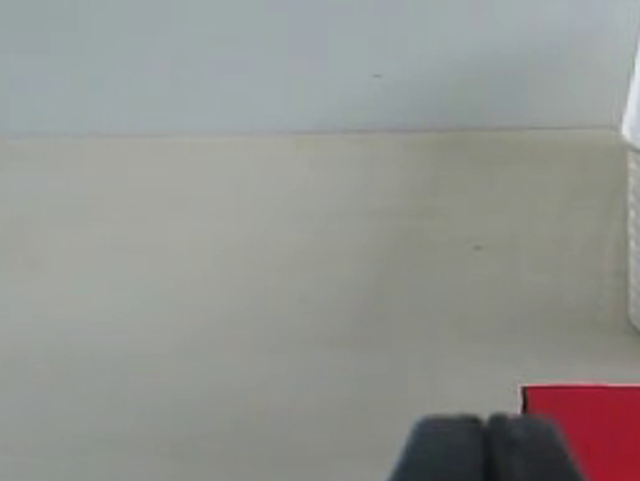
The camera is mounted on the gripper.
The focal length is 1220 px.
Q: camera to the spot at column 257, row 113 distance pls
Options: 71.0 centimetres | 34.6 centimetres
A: 71.0 centimetres
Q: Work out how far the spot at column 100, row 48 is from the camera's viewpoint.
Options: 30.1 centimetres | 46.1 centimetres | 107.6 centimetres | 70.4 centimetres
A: 70.4 centimetres
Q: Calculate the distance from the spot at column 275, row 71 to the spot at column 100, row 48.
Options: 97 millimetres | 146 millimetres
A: 97 millimetres
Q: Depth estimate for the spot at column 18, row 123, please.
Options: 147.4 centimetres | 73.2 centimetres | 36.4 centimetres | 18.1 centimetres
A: 73.2 centimetres
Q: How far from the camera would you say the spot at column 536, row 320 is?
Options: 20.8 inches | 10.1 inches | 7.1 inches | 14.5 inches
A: 20.8 inches
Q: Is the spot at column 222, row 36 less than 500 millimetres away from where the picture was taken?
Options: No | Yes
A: No
